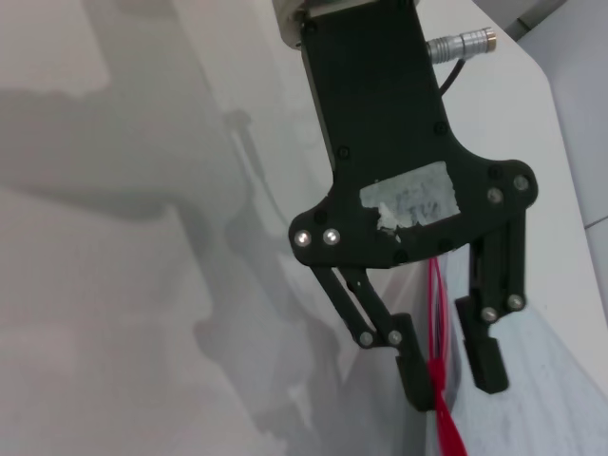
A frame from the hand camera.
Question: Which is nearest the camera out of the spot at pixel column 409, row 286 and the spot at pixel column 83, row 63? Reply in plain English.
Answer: Comparing the spot at pixel column 409, row 286 and the spot at pixel column 83, row 63, the smaller distance from the camera belongs to the spot at pixel column 83, row 63.

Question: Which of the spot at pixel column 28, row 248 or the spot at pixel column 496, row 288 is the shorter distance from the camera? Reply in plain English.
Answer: Between the spot at pixel column 496, row 288 and the spot at pixel column 28, row 248, the nearer to the camera turns out to be the spot at pixel column 496, row 288.

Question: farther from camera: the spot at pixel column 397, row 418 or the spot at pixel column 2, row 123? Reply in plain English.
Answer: Of the pair the spot at pixel column 397, row 418 and the spot at pixel column 2, row 123, the one farther out is the spot at pixel column 397, row 418.

